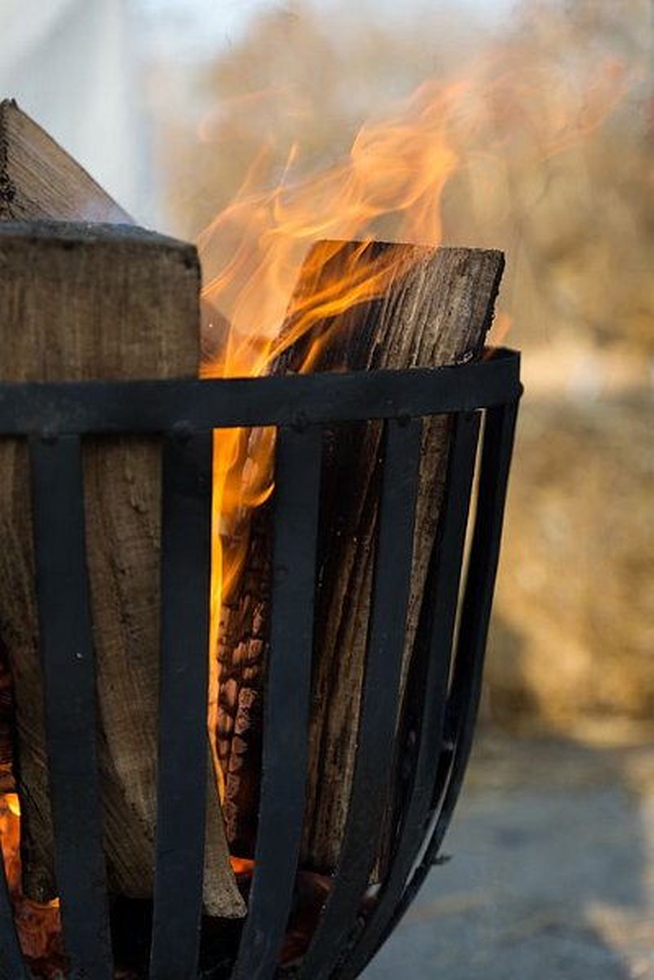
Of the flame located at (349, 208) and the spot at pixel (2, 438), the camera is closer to the spot at pixel (2, 438).
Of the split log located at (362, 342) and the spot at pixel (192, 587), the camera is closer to the spot at pixel (192, 587).
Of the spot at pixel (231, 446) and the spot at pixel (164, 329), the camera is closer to the spot at pixel (164, 329).
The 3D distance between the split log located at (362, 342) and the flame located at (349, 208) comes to 12.2 cm.
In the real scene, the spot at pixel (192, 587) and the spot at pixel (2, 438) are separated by 10.0 cm, point to point.
